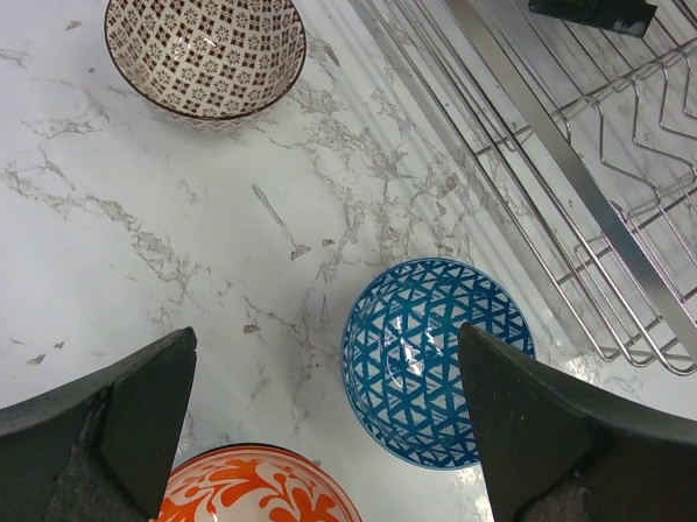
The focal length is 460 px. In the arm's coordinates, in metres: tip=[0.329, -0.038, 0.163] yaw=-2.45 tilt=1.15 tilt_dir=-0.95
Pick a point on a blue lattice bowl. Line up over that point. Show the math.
Blue lattice bowl: pixel (400, 340)
Where the gripper would land: (293, 371)
Gap right in the image ≈ 0.070 m
Gap up in the image ≈ 0.020 m
Image right, in the arm's axes = (cos(yaw), sin(yaw)) = (cos(-2.45), sin(-2.45)) = (-0.770, -0.638)
Image up, in the arm's axes = (-sin(yaw), cos(yaw)) = (0.638, -0.770)
Move = gap right × image right + gap up × image up = 0.070 × (-0.770, -0.638) + 0.020 × (0.638, -0.770) = (-0.041, -0.060) m
New position = tip + move = (0.329, -0.038) + (-0.041, -0.060) = (0.288, -0.098) m
Distance to move = √((-0.041)² + (-0.060)²) = 0.073 m
Lined up to begin with (within 0.02 m)? 0.073 ≥ 0.02, so no
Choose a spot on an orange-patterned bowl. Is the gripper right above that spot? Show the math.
Orange-patterned bowl: pixel (243, 501)
Where the gripper would land: (293, 371)
Gap right in the image ≈ -0.029 m
Gap up in the image ≈ -0.071 m
Image right, in the arm's axes = (cos(yaw), sin(yaw)) = (cos(-2.45), sin(-2.45)) = (-0.770, -0.638)
Image up, in the arm's axes = (-sin(yaw), cos(yaw)) = (0.638, -0.770)
Move = gap right × image right + gap up × image up = -0.029 × (-0.770, -0.638) + (-0.071) × (0.638, -0.770) = (-0.023, 0.073) m
New position = tip + move = (0.329, -0.038) + (-0.023, 0.073) = (0.306, 0.035) m
Distance to move = √((-0.023)² + 0.073²) = 0.077 m
Lined up (within 0.02 m)? 0.077 ≥ 0.02, so no
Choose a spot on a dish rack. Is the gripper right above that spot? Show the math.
Dish rack: pixel (571, 117)
Where the gripper would land: (293, 371)
Gap right in the image ≈ 0.233 m
Gap up in the image ≈ 0.214 m
Image right, in the arm's axes = (cos(yaw), sin(yaw)) = (cos(-2.45), sin(-2.45)) = (-0.770, -0.638)
Image up, in the arm's axes = (-sin(yaw), cos(yaw)) = (0.638, -0.770)
Move = gap right × image right + gap up × image up = 0.233 × (-0.770, -0.638) + 0.214 × (0.638, -0.770) = (-0.043, -0.313) m
New position = tip + move = (0.329, -0.038) + (-0.043, -0.313) = (0.286, -0.351) m
Distance to move = √((-0.043)² + (-0.313)²) = 0.316 m
Lined up (within 0.02 m)? 0.316 ≥ 0.02, so no
